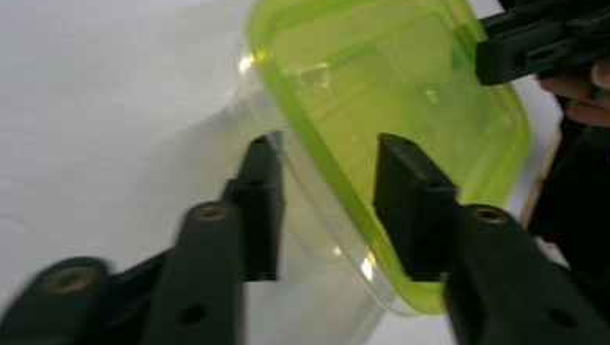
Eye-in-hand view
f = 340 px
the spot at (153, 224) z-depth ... 0.111 m
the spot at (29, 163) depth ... 0.097 m
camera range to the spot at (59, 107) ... 0.106 m
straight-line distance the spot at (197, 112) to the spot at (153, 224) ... 0.046 m
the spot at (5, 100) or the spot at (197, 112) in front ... the spot at (5, 100)
